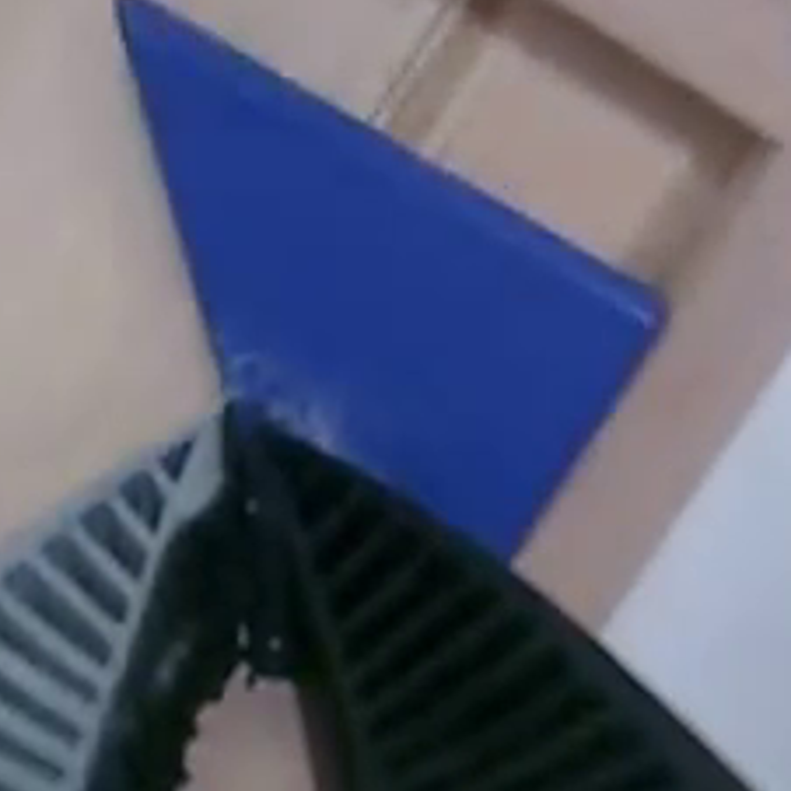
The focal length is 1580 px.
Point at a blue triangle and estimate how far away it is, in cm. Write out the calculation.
Pixel: (386, 309)
Endpoints: (250, 402), (399, 144)
Size in the image = √((399 − 250)² + (402 − 144)²) = 298 px
Physical size ≈ 2.4 cm
Distance from the camera = focal length × physical size / size in the image = 1580 × 2.4 / 298 = 12.7 cm
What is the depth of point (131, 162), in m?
0.125
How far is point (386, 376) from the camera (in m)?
0.126
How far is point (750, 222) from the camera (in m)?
0.125
